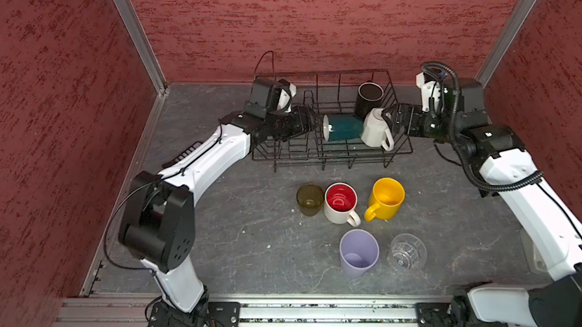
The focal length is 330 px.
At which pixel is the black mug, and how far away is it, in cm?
(367, 92), 105.3 cm
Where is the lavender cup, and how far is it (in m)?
(359, 250), 0.775 m
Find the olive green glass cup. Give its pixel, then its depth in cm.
(309, 196), 87.8 cm
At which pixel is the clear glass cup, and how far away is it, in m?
(407, 253), 0.849 m
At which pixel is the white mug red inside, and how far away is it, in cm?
(340, 200), 93.5 cm
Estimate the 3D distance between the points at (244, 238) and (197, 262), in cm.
12.6
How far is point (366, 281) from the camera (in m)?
0.812
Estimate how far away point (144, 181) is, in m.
0.478
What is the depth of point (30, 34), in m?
0.679
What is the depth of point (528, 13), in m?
1.014
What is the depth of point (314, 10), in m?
1.021
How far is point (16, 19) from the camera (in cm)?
64.4
